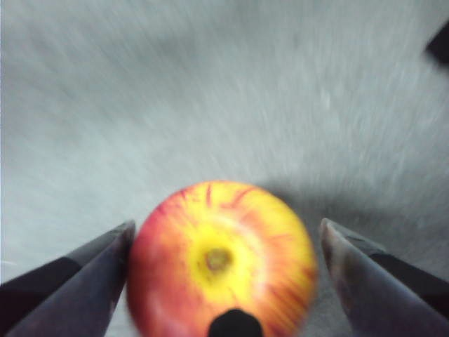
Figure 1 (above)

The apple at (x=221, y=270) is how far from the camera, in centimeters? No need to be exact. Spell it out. Nine centimetres
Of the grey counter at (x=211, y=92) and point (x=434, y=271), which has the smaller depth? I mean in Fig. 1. Point (x=434, y=271)
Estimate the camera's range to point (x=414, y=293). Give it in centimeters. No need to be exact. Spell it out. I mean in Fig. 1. Eight centimetres
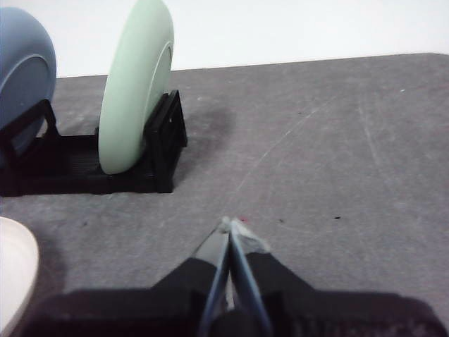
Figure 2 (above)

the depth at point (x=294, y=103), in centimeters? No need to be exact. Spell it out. Fifty-four centimetres
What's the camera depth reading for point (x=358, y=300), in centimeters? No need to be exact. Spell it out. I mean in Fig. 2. Six centimetres
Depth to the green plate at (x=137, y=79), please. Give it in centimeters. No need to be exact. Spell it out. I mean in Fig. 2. Twenty-seven centimetres
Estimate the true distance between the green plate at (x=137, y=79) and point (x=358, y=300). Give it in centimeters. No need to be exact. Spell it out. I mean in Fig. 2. Twenty-six centimetres
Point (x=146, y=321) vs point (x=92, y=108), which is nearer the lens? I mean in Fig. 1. Point (x=146, y=321)
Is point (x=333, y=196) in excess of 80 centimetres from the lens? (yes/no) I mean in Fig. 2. No
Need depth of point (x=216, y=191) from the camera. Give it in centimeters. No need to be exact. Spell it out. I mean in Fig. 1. Eleven centimetres
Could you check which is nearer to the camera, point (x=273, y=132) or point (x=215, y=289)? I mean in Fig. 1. Point (x=215, y=289)
